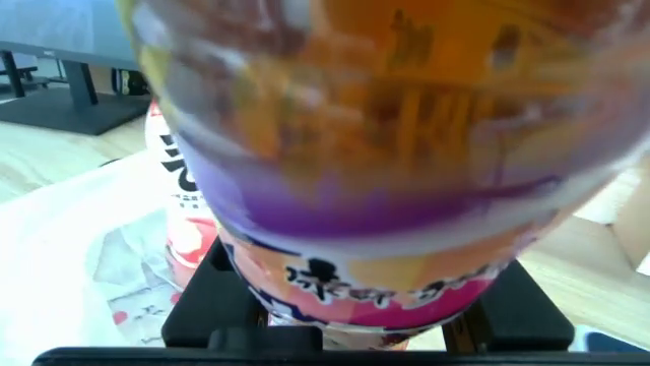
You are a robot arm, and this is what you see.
Depth estimate for the spot at (134, 191), please. Use m.
0.316

Estimate the true distance between the spot at (618, 345) and the spot at (179, 212). Use m.
0.310

For my depth test, please say which of the spot at (618, 345) and the spot at (529, 345) is the farther object.
spot at (618, 345)

